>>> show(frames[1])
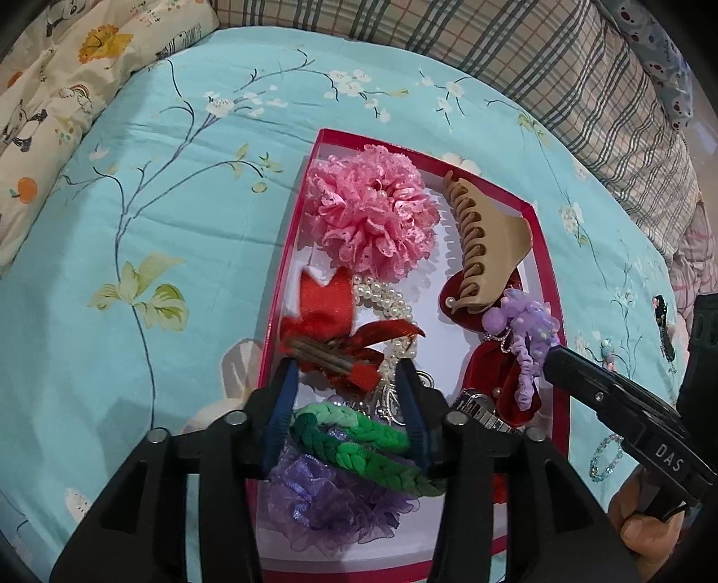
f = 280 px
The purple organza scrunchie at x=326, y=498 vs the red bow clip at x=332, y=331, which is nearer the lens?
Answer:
the purple organza scrunchie
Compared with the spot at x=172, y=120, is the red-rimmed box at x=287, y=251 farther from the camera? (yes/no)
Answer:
no
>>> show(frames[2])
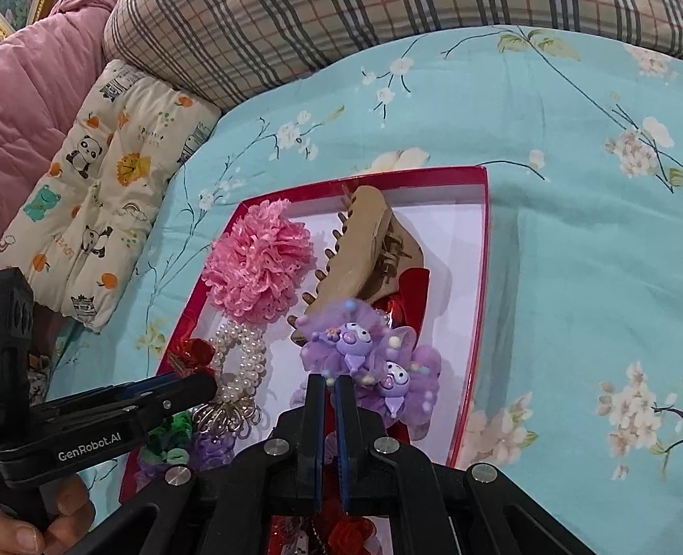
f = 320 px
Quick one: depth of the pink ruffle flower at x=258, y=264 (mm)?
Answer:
205 mm
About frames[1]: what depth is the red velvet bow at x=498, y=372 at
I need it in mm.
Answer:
157 mm
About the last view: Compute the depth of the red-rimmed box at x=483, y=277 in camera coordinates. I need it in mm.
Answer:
141 mm
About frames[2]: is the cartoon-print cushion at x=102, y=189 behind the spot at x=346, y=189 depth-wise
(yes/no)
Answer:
yes
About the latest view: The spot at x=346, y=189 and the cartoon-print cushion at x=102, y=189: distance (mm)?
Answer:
439 mm
